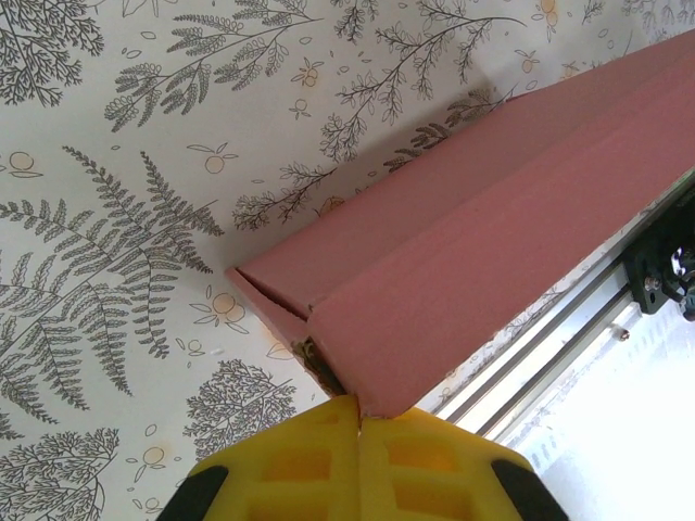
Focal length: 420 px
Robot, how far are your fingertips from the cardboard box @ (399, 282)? approx 0.031 m
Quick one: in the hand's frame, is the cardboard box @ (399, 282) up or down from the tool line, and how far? up 0.025 m
